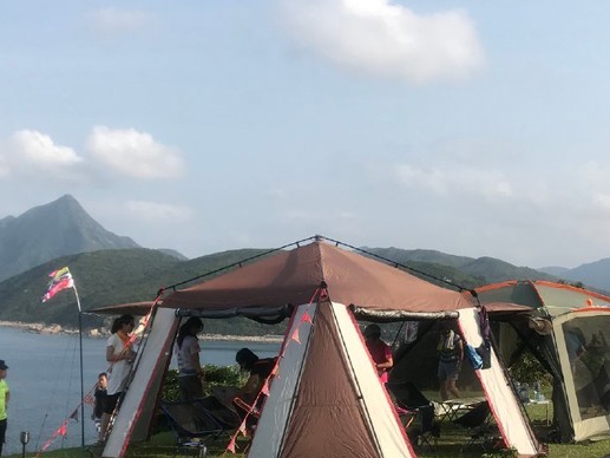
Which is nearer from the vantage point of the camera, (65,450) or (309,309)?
(309,309)

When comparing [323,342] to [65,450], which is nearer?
[323,342]

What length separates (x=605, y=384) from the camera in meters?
12.9

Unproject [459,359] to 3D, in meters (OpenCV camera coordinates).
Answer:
(2.77, 2.35, 15.27)

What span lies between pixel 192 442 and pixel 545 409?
7.77 meters

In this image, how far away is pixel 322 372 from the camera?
34.0 ft

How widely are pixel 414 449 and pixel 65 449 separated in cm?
563

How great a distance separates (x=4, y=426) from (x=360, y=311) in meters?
6.11

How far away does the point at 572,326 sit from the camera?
12.9m

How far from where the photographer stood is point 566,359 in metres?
12.7

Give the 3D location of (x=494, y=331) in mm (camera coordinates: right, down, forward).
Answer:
(3134, 1696, 14078)

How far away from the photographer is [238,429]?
34.6 feet

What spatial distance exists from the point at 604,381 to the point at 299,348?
5.27m

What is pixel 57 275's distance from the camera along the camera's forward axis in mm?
15678

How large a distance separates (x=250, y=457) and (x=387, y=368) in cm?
263

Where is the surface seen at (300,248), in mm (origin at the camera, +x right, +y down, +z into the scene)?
(-64, 290, 12062)

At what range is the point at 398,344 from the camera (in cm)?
1721

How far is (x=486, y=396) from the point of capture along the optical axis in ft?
37.4

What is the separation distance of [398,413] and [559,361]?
301 cm

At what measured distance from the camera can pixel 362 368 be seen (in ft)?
34.5
